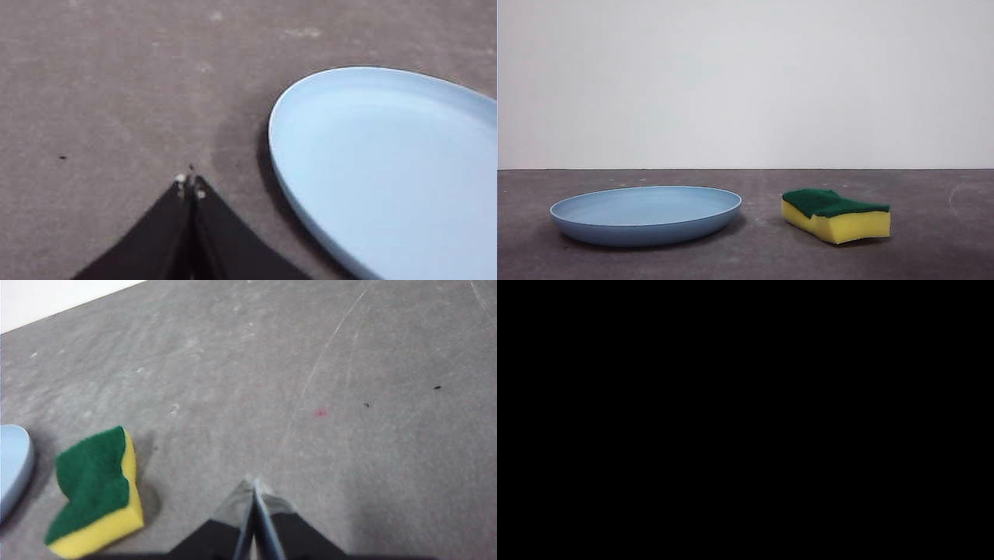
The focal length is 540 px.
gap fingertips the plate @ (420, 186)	234 mm
